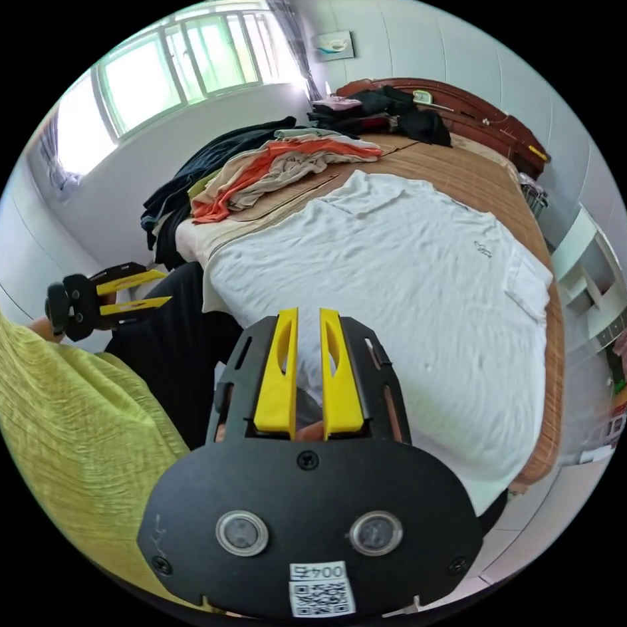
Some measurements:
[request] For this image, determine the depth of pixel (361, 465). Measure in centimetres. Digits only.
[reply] 4.1
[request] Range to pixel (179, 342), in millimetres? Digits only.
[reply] 273
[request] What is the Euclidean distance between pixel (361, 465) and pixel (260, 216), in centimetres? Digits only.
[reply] 51.7
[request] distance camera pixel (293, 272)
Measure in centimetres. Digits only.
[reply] 29.0
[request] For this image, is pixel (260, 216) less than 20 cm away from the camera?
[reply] No.
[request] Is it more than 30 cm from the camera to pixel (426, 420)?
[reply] No.
